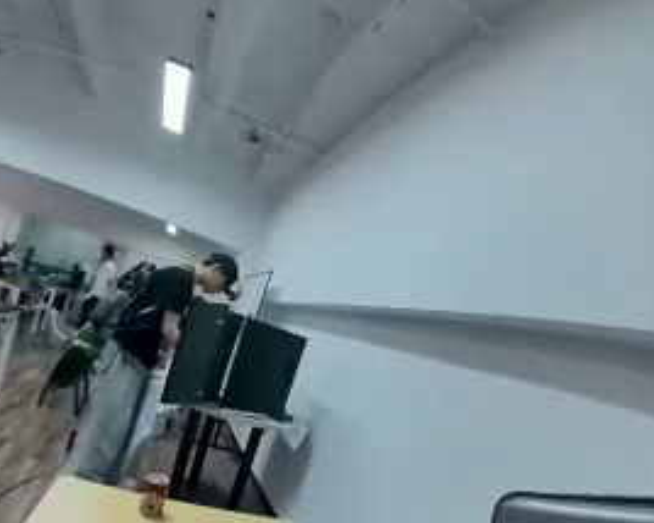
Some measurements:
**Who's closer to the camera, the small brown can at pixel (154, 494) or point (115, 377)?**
It looks like the small brown can at pixel (154, 494) is nearer.

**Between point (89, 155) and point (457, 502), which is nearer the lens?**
I'd say point (457, 502).

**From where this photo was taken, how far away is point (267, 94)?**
That's 11.4 feet.

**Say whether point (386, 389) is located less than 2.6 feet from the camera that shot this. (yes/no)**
No.

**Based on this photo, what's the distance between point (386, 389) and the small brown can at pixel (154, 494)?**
It's about 4.0 feet.

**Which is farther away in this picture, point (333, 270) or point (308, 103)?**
I think point (308, 103).

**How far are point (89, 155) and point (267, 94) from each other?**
8.4 feet or so.

